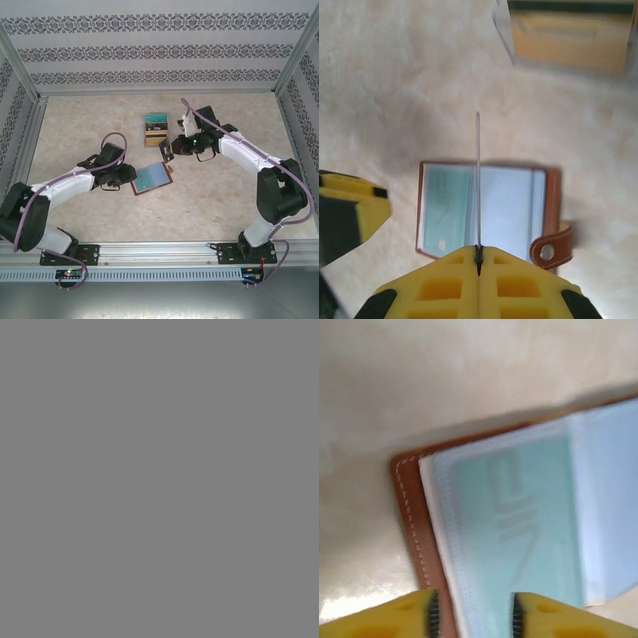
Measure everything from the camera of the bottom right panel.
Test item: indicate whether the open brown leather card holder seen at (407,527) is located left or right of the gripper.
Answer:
Left!
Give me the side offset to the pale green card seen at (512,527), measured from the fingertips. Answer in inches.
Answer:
0.6 inches right, roughly.
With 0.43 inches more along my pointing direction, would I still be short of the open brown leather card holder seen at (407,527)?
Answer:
Yes.
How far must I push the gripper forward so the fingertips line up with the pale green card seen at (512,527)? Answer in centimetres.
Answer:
Looks like 3.9 centimetres.
